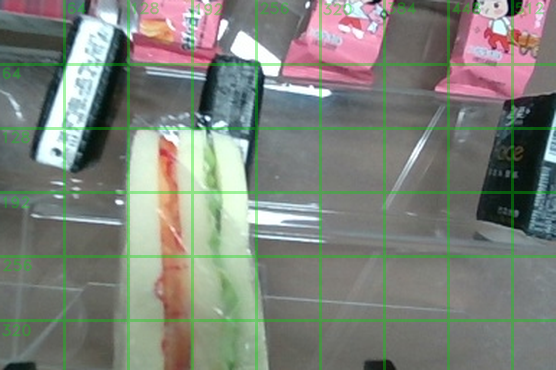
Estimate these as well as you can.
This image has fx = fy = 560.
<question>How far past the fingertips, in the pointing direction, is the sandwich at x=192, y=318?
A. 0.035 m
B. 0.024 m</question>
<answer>A. 0.035 m</answer>
